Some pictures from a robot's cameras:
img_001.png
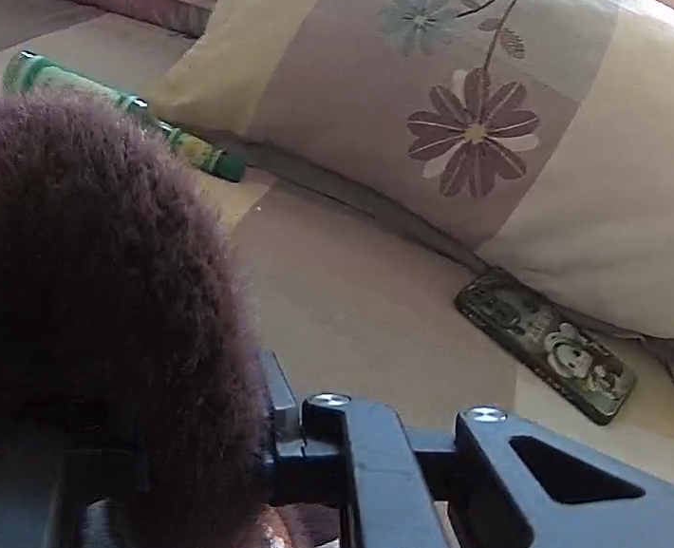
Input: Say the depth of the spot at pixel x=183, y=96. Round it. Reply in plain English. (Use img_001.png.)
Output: It's 24 in away.
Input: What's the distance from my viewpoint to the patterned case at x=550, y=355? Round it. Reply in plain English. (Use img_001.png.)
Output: 20 in, roughly.
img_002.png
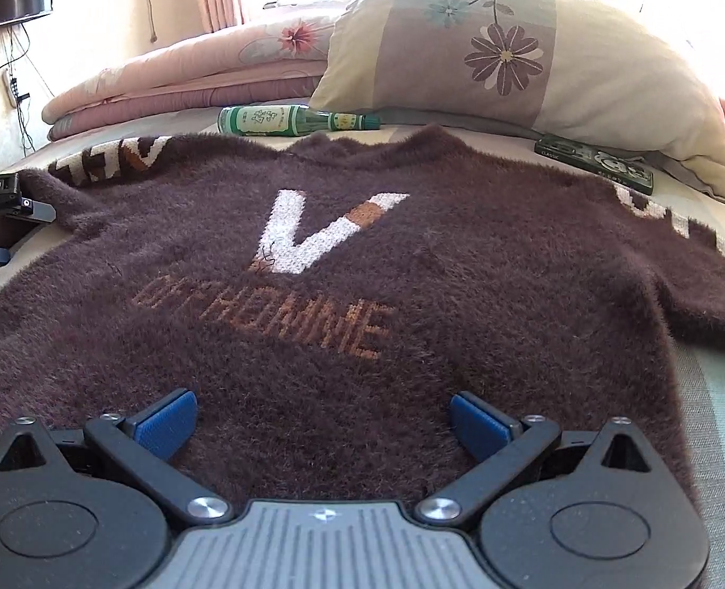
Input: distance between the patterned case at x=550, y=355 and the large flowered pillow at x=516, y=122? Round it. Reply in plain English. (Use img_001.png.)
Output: Around 7 in, point to point.
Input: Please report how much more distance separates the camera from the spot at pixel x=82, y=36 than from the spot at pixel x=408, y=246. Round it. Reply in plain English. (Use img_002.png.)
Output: Around 46 in deeper.
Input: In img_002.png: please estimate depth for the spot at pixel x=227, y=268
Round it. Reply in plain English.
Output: 9 in, roughly.
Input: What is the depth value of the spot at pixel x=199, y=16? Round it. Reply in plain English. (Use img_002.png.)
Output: Roughly 79 in.
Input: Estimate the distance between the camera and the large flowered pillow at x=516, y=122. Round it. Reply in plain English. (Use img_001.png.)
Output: I'd say 21 in.
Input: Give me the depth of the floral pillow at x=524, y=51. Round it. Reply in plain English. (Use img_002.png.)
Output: That's 16 in.
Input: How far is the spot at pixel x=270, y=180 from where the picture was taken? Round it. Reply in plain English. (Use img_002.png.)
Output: That's 13 in.
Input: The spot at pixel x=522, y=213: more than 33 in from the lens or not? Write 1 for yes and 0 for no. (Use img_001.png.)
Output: 0
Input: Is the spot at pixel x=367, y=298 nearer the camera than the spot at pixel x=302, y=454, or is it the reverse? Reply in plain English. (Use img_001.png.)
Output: The spot at pixel x=302, y=454, by the look of it.
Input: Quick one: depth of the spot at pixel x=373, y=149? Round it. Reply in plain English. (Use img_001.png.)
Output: Its depth is about 23 in.
